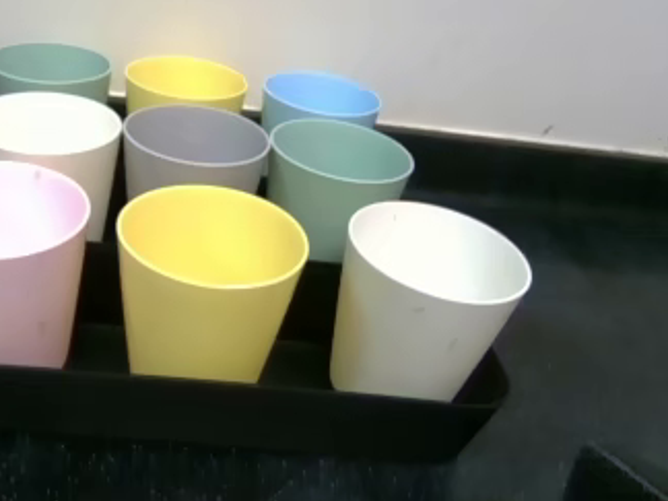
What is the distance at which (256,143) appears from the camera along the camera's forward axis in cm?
36.4

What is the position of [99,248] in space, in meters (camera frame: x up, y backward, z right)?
(0.001, -0.318, -0.116)

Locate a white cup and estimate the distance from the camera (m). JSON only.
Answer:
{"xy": [427, 302], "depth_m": 0.268}

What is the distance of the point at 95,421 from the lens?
0.864 ft

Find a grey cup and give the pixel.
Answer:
[194,153]

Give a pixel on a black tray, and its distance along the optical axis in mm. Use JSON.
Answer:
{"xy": [184, 415], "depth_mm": 269}

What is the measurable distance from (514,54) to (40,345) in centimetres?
44.8

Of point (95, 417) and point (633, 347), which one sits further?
point (633, 347)

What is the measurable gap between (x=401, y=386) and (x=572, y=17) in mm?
388

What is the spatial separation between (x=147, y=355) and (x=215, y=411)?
0.036 m

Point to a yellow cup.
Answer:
(209,281)

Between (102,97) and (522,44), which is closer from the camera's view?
(102,97)

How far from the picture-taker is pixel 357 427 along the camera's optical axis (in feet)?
0.942

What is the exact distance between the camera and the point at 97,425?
0.871 ft

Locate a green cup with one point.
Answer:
(341, 172)

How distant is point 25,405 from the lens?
0.252 m

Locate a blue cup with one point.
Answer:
(320, 99)

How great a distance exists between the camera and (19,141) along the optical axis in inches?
13.19

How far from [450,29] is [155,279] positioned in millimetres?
388

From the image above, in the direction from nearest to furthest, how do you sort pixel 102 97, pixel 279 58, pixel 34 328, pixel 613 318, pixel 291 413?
1. pixel 34 328
2. pixel 291 413
3. pixel 102 97
4. pixel 613 318
5. pixel 279 58

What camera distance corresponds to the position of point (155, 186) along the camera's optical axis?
0.326 meters

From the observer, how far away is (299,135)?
392 mm

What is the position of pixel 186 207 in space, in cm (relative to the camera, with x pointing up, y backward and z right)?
(1.9, -28.6, -6.5)
